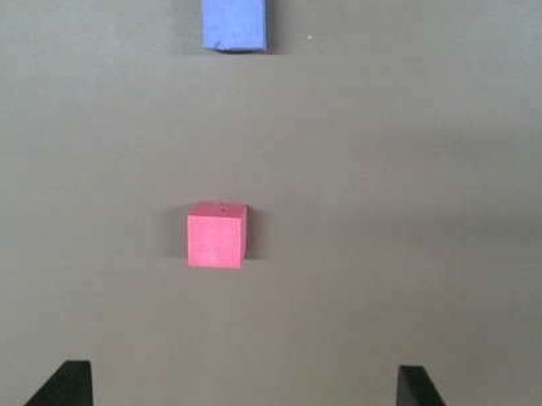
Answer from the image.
depth of the red-pink cube at (216, 235) (centimetres): 57
the red-pink cube at (216, 235) width (centimetres): 7
range to the purple-blue cube at (235, 19) (centimetres): 52
